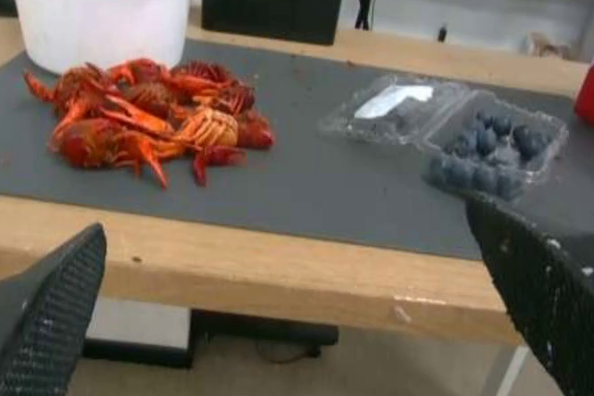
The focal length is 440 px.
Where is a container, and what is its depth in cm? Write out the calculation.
Location: (103, 3)
Edges: (16, 4), (188, 4)
Span in pixels = 188 - 16 = 172 px
Real span ≈ 18.7 cm
Depth = focal length × real span / span in pixels = 440 × 18.7 / 172 = 47.8 cm
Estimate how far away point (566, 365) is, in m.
0.08
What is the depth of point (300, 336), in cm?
128.2
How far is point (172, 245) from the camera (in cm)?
29.2
